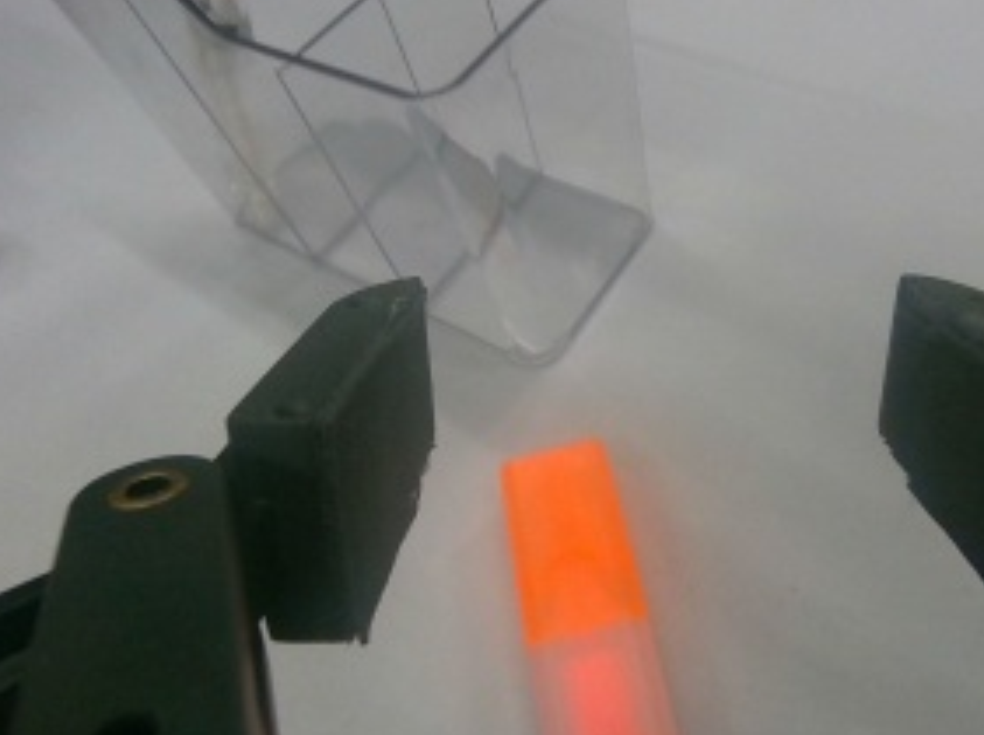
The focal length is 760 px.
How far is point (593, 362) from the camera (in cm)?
19.5
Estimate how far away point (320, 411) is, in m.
0.069
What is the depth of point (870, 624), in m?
0.151
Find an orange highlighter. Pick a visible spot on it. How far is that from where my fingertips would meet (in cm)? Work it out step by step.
Where the fingertips would meet: pixel (665, 380), depth ≈ 11.2 cm
Orange highlighter: pixel (604, 712), depth ≈ 13.5 cm
Forward = object depth − fingertip depth = 13.5 − 11.2 = 2.3 cm
Right of the fingertips ≈ -0.9 cm
Down from the fingertips ≈ 6.0 cm
Distance = √(forward² + right² + down²) = √(2.3² + (-0.9)² + 6.0²) = 6.5 cm
